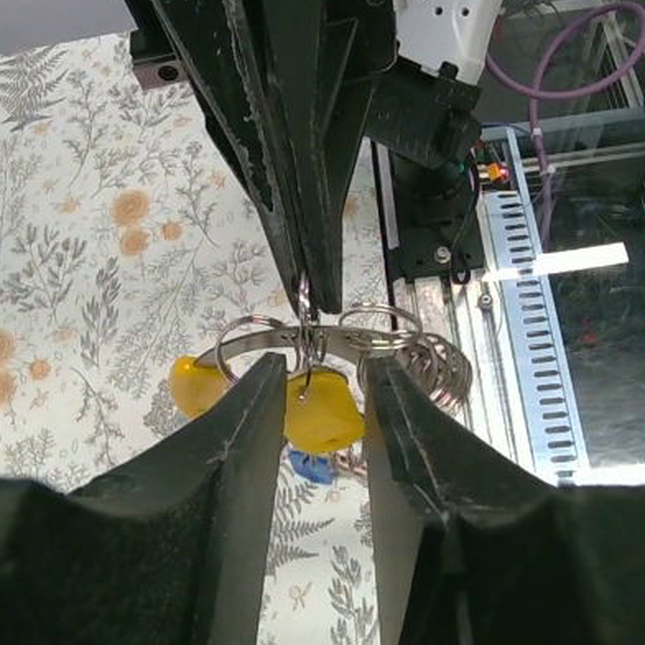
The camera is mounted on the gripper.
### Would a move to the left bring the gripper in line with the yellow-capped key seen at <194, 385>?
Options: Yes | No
Yes

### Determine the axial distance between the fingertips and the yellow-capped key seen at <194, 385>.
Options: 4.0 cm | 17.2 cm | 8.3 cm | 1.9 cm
1.9 cm

